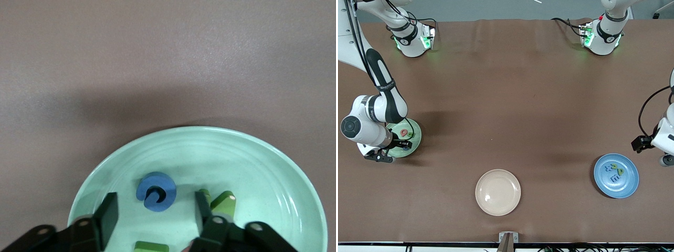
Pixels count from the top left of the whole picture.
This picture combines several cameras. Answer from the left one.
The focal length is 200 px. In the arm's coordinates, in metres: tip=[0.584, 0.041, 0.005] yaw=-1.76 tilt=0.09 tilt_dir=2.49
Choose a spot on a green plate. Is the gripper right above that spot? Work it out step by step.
Green plate: pixel (262, 157)
Spot straight below the gripper: (155, 200)
Error right in the image: about 0.081 m
Error up in the image: about 0.038 m
Image right, in the arm's axes = (cos(yaw), sin(yaw)) = (cos(-1.76), sin(-1.76)) = (-0.188, -0.982)
Image up, in the arm's axes = (-sin(yaw), cos(yaw)) = (0.982, -0.188)
Move = error right * image right + error up * image up = 0.081 * (-0.188, -0.982) + 0.038 * (0.982, -0.188) = (0.022, -0.087) m
Target = tip + move = (0.584, 0.041) + (0.022, -0.087) = (0.606, -0.046) m
Length of the move = sqrt(0.022^2 + (-0.087)^2) = 0.090 m
Lined up (within 0.02 m)? 0.090 >= 0.02, so no
